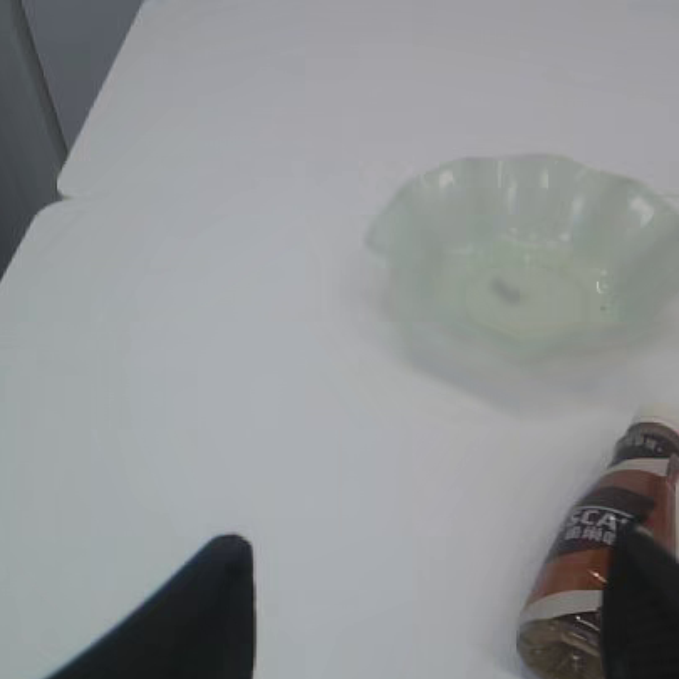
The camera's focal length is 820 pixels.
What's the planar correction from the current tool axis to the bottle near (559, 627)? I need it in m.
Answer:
It's 0.060 meters to the right and 0.159 meters down.
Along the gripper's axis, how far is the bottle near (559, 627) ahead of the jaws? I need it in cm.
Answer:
Still 19.5 centimeters.
